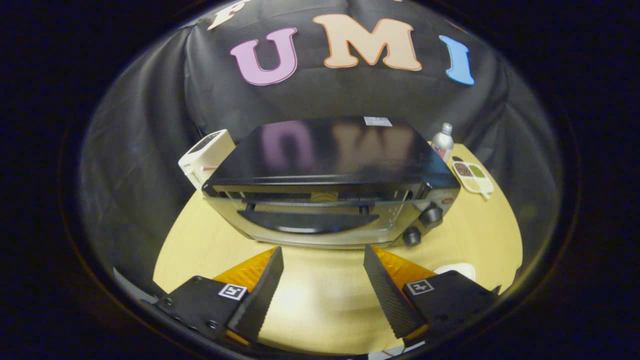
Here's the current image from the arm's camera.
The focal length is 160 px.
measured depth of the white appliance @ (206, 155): 39.3 cm.
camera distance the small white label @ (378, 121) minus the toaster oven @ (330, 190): 11.3 cm.
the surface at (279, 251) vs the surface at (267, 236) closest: The surface at (279, 251).
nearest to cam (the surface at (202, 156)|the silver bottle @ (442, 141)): The silver bottle @ (442, 141).
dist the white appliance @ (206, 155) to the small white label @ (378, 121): 47.2 cm.
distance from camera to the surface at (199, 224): 34.7 cm.
